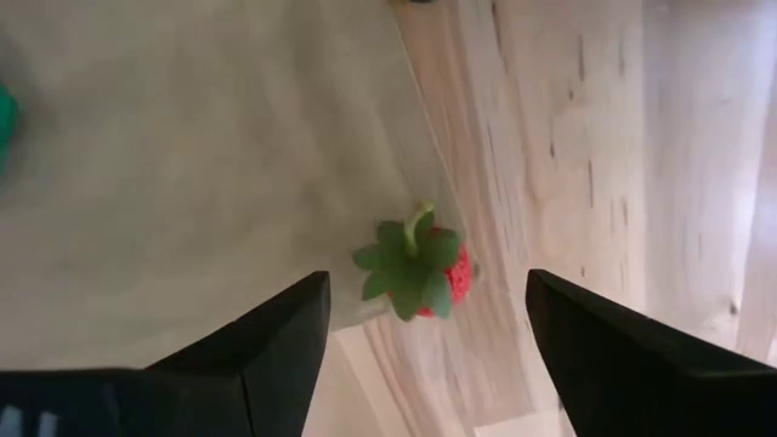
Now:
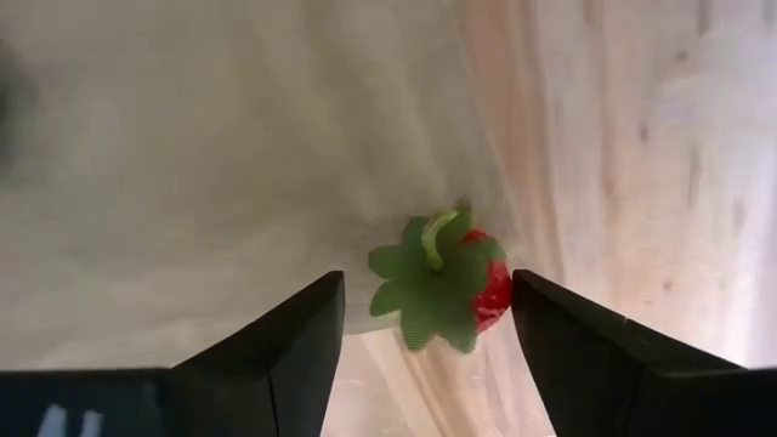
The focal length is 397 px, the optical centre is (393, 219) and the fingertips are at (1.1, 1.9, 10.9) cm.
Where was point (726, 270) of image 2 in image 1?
[622, 255]
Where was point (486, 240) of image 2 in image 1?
[450, 232]
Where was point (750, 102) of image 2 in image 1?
[620, 127]
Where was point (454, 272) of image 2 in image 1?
[428, 257]
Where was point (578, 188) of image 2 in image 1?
[509, 195]
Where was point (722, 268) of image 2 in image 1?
[619, 254]
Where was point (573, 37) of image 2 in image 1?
[496, 81]
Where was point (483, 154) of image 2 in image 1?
[436, 166]
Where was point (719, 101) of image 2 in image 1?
[600, 126]
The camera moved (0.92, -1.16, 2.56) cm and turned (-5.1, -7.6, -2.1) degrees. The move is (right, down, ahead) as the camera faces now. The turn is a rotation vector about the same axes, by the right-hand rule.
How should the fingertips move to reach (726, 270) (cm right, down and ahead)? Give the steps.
In image 1: (622, 255)
Lens distortion: small
With the camera's turn undone = (622, 255) rotated by (5.1, 7.6, 2.1) degrees = (696, 231)
Shift in y = 231 - 270 = -39 px
Pixels from centre = 231 - 219 = 12 px
Depth = (focal length * move down - pixels from centre * move ahead) / shift = (397 * (-1.16) - 12 * 2.56) / (-39) = (-460.52 - 30.72) / (-39) = -491.24 / (-39) = 12.6 cm
Right of the camera = (x - centre x) * depth / focal length = (726 - 393) * 12.6 / 397 = 10.6 cm
Down from the camera = (y - centre y) * depth / focal length = (270 - 219) * 12.6 / 397 = 1.6 cm
Offset = (right, down, depth) - fingertips = (10.6, 1.6, 12.6) - (1.1, 1.9, 10.9) = (9.5, -0.3, 1.7) cm
Between the fingers? no
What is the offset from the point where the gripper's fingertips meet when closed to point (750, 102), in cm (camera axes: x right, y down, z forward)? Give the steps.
In image 1: (620, 127)
Lens distortion: small
With the camera's turn undone = (620, 127) rotated by (5.1, 7.6, 2.1) degrees = (708, 89)
Shift in x = 708 - 750 = -42 px
Pixels from centre = 708 - 393 = 315 px
Depth = (focal length * move right - pixels from centre * move ahead) / shift = (397 * 0.92 - 315 * 2.56) / (-42) = (365.24 - 806.4) / (-42) = -441.16 / (-42) = 10.5 cm
Right of the camera: about 9.6 cm
Down from the camera: about -3.1 cm
Offset = (right, down, depth) - fingertips = (9.6, -3.1, 10.5) - (1.1, 1.9, 10.9) = (8.5, -5.0, -0.4) cm
Between the fingers? no
